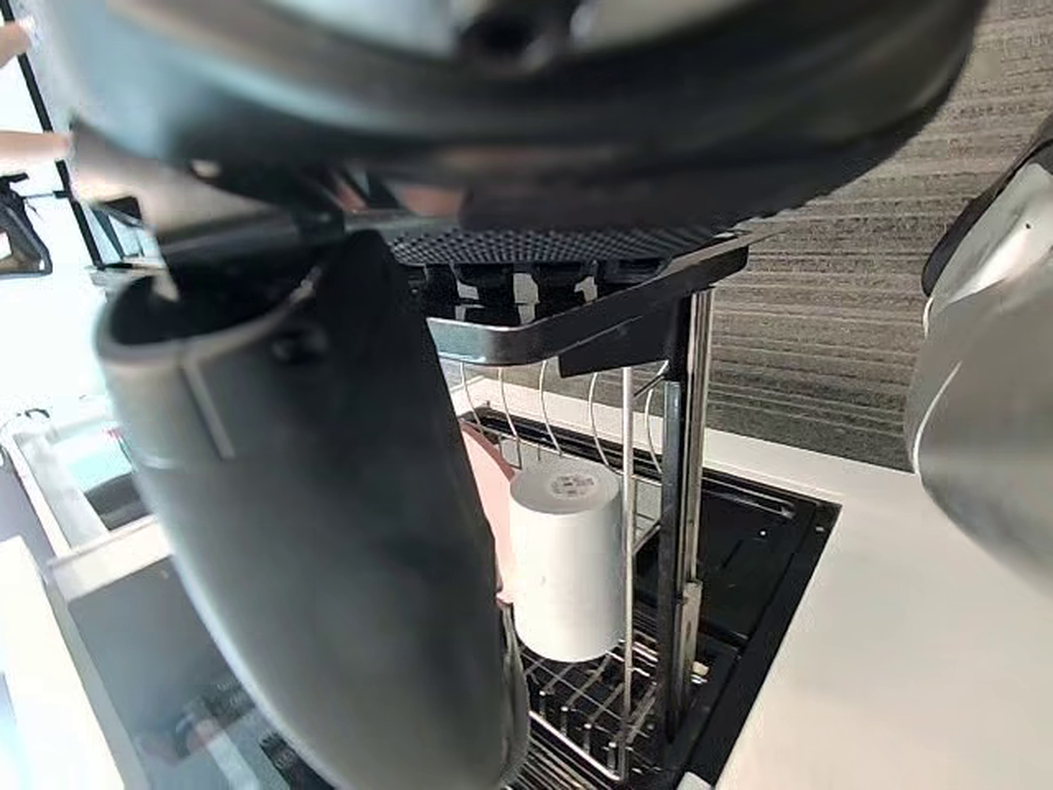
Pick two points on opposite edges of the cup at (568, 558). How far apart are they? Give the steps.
Physical size ≈ 13.5 cm
Edge pixels: (566, 456), (570, 661)
Apparent size = sqrt((570 - 566)^2 + (661 - 456)^2) = 205 px
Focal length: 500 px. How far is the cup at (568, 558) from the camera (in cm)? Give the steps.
Depth = focal length * physical size / apparent size = 500 * 13.5 / 205 = 32.9 cm
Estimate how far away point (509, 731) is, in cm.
7.8
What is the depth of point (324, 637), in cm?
5.6
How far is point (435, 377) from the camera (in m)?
0.065
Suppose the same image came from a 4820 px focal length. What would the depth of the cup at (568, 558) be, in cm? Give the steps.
Depth = focal length * physical size / apparent size = 4820 * 13.5 / 205 = 317.4 cm
